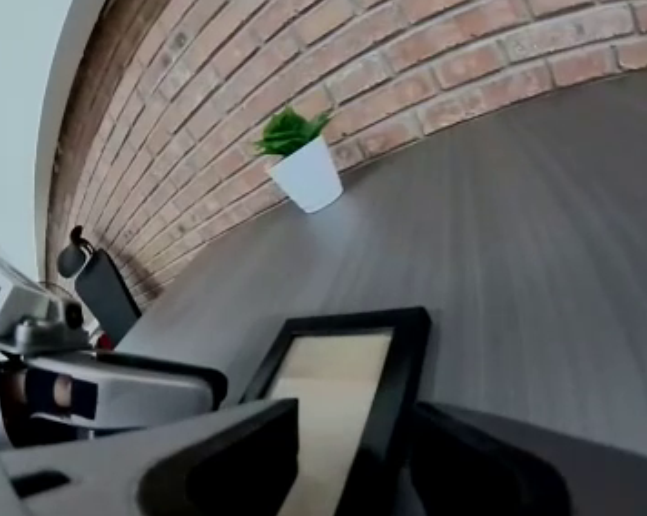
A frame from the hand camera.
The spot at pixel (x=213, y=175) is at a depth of 71 cm.
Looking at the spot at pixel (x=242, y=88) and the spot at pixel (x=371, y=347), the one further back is the spot at pixel (x=242, y=88).
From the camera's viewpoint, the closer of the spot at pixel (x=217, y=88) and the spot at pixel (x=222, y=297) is the spot at pixel (x=222, y=297).
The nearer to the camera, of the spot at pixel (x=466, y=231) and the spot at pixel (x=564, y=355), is the spot at pixel (x=564, y=355).
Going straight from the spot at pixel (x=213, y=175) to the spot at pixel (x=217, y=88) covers 23 cm.
